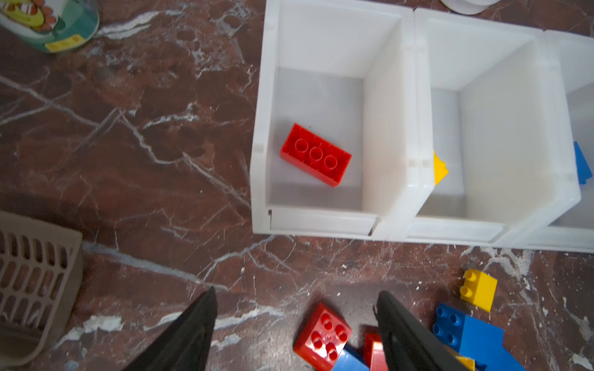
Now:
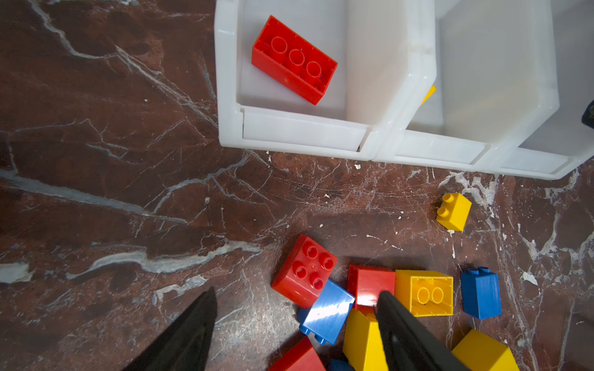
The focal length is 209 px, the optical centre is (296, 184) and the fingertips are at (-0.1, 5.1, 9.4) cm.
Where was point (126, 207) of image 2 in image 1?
[184, 276]
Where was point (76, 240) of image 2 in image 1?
[151, 301]
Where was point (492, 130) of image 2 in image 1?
[511, 211]
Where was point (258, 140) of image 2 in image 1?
[282, 229]
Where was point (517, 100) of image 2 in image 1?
[534, 187]
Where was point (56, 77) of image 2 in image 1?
[144, 180]
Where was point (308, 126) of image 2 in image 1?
[324, 219]
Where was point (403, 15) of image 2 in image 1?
[403, 134]
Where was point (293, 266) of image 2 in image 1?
[311, 336]
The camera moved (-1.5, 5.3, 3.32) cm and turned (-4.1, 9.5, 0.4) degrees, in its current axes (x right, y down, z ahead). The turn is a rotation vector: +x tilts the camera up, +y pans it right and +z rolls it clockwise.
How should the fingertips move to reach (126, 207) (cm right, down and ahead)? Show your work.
In image 1: (184, 276)
Lens distortion: small, but non-square pixels can throw off triangulation
Depth ≈ 15.1 cm
Right of the camera = (x - centre x) · depth / focal length = (126 - 296) · 15.1 / 209 = -12.3 cm
Down from the camera = (y - centre y) · depth / focal length = (207 - 184) · 15.1 / 209 = 1.7 cm
Offset = (right, down, depth) - fingertips = (-12.3, 1.7, 15.1) - (-0.1, 5.1, 9.4) = (-12.2, -3.4, 5.7) cm
Between the fingers? no
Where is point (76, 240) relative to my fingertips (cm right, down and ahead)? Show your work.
In image 1: (151, 301)
Lens distortion: small, but non-square pixels can throw off triangulation
Depth ≈ 14.1 cm
Right of the camera ≈ -14.9 cm
Down from the camera ≈ 3.6 cm
Offset = (right, down, depth) - fingertips = (-14.9, 3.6, 14.1) - (-0.1, 5.1, 9.4) = (-14.8, -1.5, 4.7) cm
Between the fingers? no
